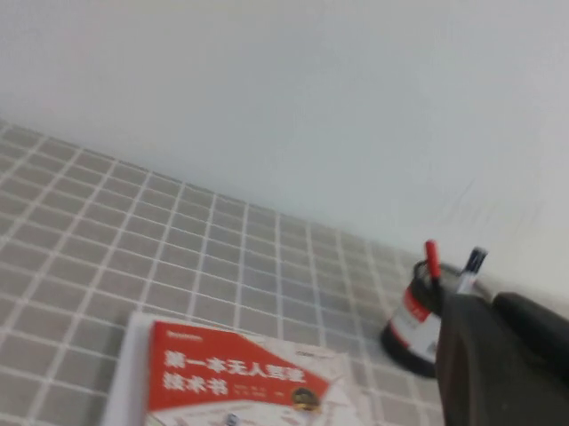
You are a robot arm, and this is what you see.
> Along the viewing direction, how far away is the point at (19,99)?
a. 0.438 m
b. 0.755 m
b
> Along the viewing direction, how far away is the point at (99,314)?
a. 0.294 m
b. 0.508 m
b
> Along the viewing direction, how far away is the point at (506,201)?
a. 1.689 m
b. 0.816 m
b
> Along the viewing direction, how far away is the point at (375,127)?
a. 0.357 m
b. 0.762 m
b
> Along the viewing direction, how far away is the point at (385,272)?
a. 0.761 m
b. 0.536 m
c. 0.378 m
a
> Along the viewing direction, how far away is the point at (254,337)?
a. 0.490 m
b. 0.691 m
a
